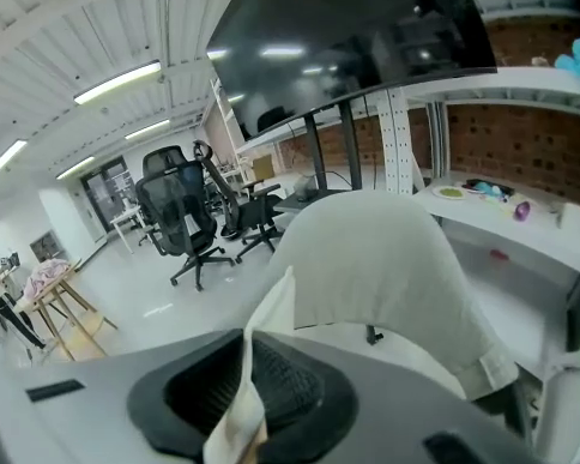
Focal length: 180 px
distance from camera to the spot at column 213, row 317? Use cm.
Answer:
Estimated at 108.9 centimeters.
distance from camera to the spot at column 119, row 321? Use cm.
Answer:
Estimated at 109.5 centimeters.
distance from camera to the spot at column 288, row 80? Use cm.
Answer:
Estimated at 64.4 centimeters.
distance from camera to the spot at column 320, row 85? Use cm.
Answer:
Estimated at 57.3 centimeters.
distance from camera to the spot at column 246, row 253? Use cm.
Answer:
Estimated at 175.3 centimeters.
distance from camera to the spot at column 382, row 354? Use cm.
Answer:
Estimated at 70.7 centimeters.
